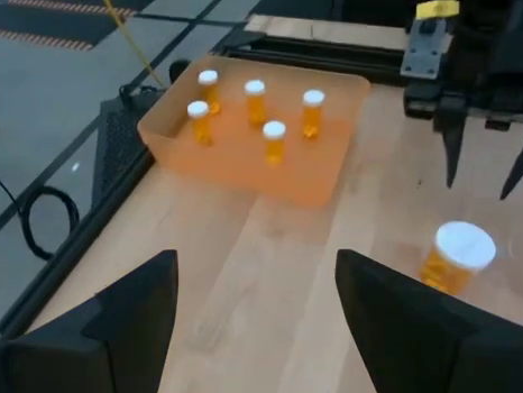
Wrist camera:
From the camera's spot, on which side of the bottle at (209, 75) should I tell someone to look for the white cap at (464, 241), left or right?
right
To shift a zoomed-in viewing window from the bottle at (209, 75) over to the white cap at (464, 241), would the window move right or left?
right
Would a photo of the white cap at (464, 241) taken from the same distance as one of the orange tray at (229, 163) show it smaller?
yes
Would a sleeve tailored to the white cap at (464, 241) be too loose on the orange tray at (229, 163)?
no
